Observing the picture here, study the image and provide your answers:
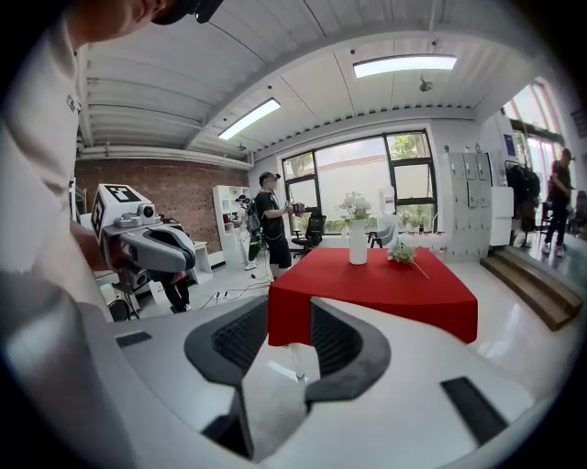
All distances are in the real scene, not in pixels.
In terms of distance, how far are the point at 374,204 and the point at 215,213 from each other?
12.368 ft

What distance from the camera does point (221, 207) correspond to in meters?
3.07

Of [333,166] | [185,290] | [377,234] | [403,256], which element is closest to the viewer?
[403,256]

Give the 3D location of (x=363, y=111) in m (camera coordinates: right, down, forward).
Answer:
(1.451, -2.355, 2.029)

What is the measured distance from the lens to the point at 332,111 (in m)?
2.09

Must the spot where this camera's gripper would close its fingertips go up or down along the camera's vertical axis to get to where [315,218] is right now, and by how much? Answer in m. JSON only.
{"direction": "up", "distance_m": 0.362}

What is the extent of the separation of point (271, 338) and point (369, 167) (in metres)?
3.48

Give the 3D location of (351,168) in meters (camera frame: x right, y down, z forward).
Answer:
(1.455, -1.481, 2.942)

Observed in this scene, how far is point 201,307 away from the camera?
1619 mm

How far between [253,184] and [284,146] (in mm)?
1519

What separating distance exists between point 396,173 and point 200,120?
398.5 cm

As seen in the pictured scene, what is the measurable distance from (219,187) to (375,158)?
364.3 centimetres

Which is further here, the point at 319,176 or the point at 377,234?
the point at 319,176

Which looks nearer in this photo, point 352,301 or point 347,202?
point 352,301

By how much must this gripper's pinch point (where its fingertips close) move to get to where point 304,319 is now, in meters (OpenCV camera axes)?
(0.066, 0.311, 0.409)

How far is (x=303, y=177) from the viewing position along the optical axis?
11.686 feet

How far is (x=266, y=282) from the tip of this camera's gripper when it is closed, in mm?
2345

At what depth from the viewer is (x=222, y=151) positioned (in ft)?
10.55

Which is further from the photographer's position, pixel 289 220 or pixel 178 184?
pixel 289 220

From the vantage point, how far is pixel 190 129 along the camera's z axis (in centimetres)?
194.5

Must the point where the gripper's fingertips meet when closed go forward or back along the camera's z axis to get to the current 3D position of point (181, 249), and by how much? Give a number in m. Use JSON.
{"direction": "forward", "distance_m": 0.043}

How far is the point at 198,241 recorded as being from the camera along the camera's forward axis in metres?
2.87

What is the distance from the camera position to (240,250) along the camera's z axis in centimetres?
312.1

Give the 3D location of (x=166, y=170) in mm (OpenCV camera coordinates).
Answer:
(-2566, -1257, 2194)

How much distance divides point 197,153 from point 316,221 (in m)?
3.08

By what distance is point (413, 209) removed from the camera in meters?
2.43

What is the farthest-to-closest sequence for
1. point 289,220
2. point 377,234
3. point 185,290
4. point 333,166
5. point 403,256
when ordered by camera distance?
point 289,220 > point 333,166 > point 377,234 > point 185,290 > point 403,256
